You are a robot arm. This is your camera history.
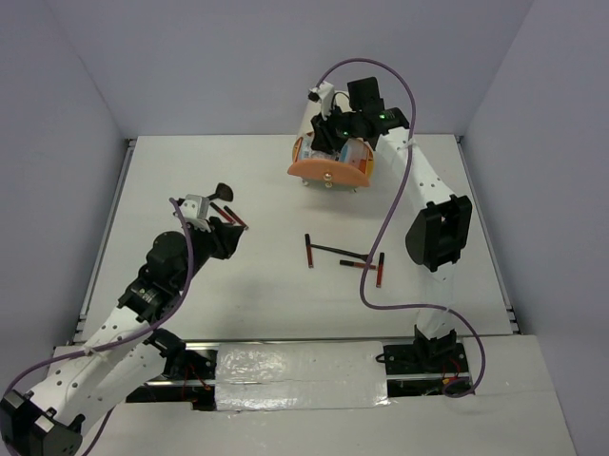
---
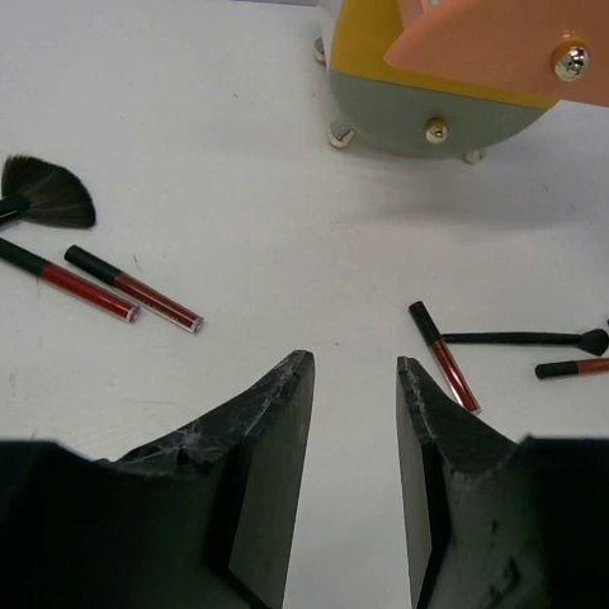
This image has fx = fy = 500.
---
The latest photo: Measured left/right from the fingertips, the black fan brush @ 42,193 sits 23.7 centimeters left.
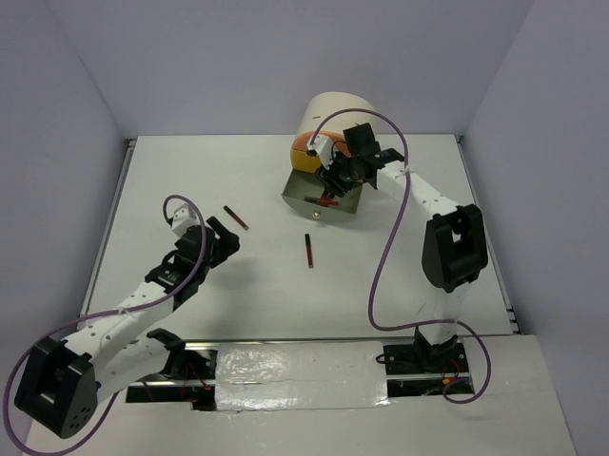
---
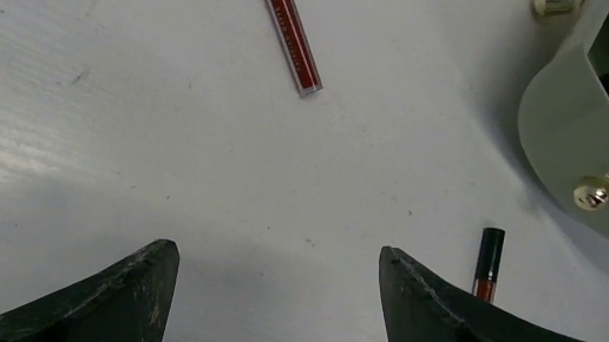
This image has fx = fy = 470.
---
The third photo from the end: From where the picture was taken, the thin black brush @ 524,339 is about 44.5 centimeters away.
